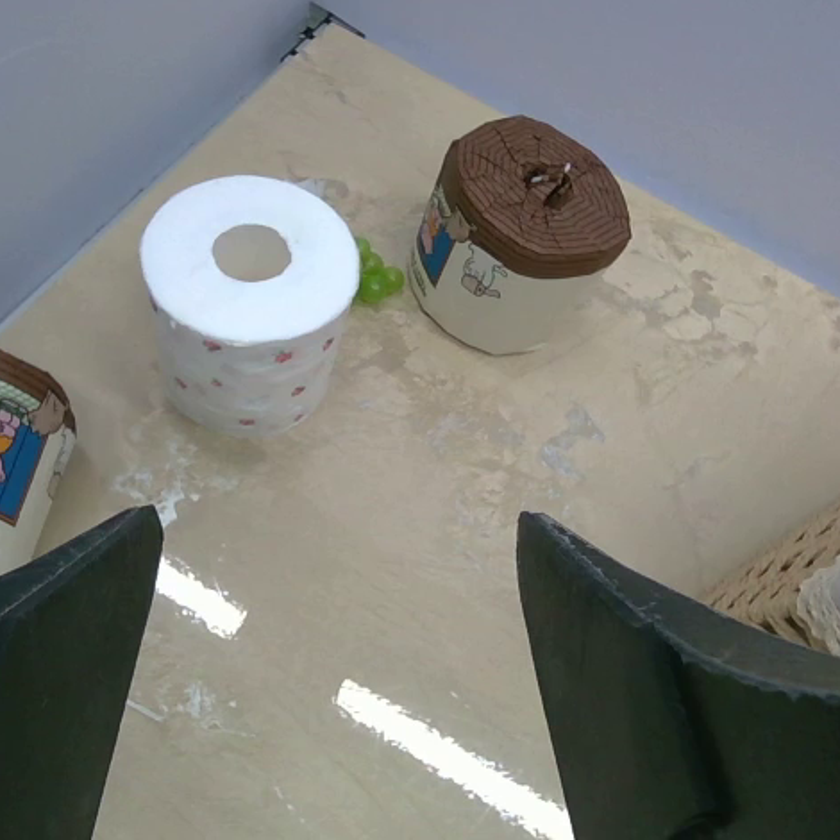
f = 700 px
### Going to the white roll at (247,295) and then back again, does the gripper move leftward first, in the camera's view?
Yes.

### Pushing it toward the image centre, which direction does the white roll at (247,295) go: left or right?
Right.

